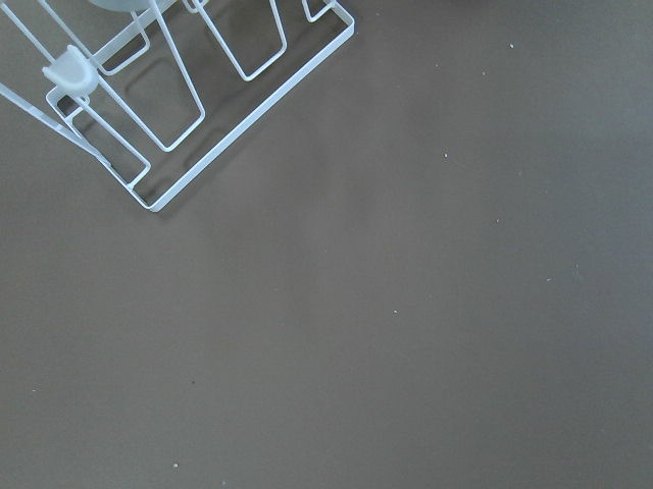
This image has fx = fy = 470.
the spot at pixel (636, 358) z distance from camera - 35.9 cm
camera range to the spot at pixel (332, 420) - 35.7 cm
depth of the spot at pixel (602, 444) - 35.2 cm
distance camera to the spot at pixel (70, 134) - 33.0 cm
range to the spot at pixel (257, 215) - 37.7 cm
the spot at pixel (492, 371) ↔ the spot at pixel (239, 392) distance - 19.2 cm
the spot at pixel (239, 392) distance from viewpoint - 36.0 cm
